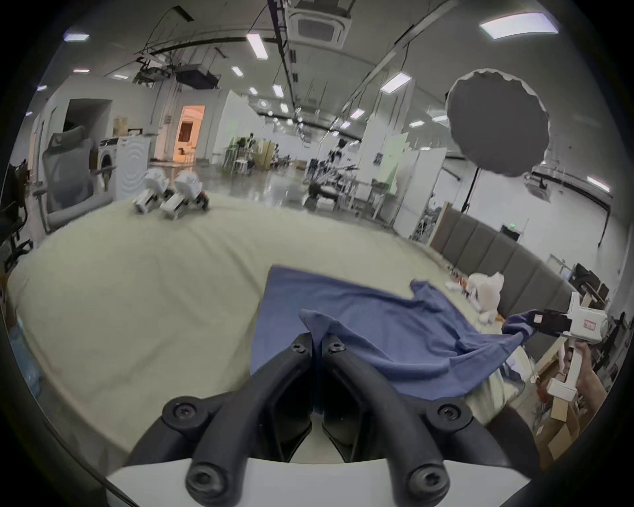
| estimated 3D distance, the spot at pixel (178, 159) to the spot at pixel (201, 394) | 777.5 cm |
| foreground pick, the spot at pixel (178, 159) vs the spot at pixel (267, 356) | the spot at pixel (267, 356) |
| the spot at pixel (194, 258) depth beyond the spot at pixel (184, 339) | 18.5 cm |
